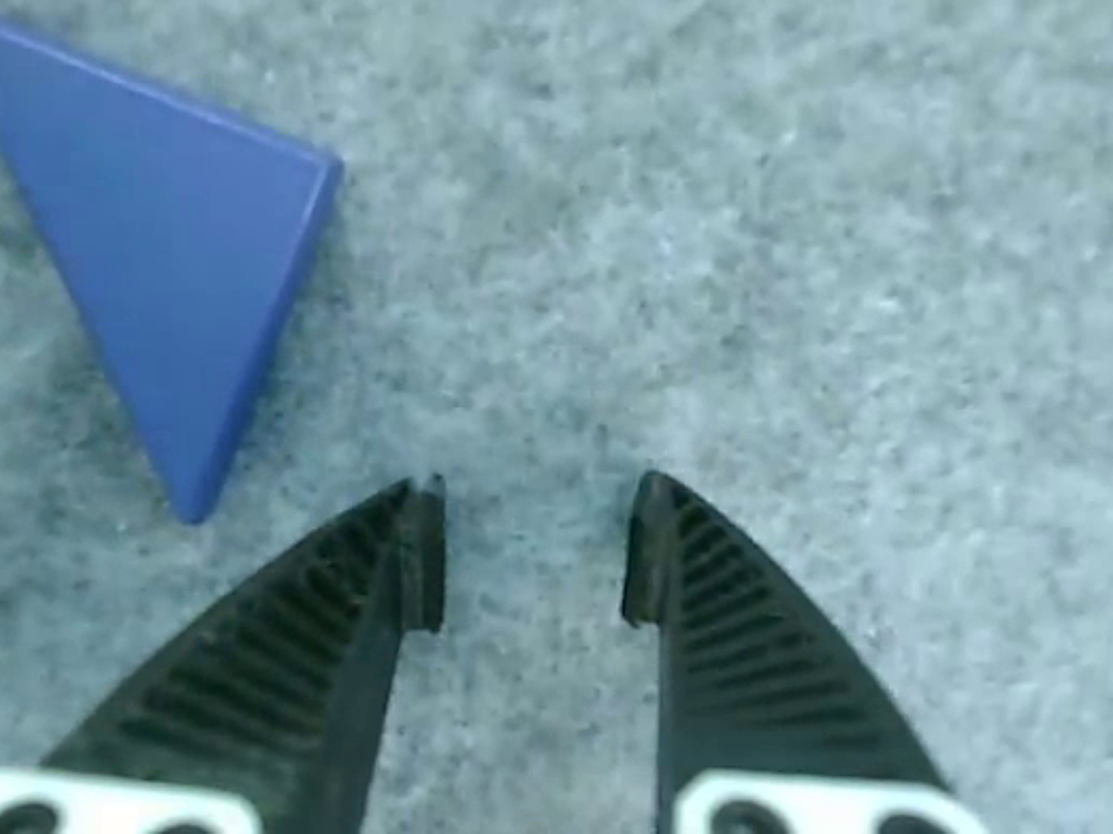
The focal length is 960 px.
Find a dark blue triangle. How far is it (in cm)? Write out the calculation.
Position in the image: (178, 214)
Edges: (59, 268), (310, 147)
Apparent size = sqrt((310 - 59)**2 + (268 - 147)**2) = 279 px
Real size ~ 3.1 cm
Distance = focal length * real size / apparent size = 960 * 3.1 / 279 = 10.7 cm
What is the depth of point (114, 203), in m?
0.11
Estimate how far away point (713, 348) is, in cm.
11.8
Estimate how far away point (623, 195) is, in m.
0.12
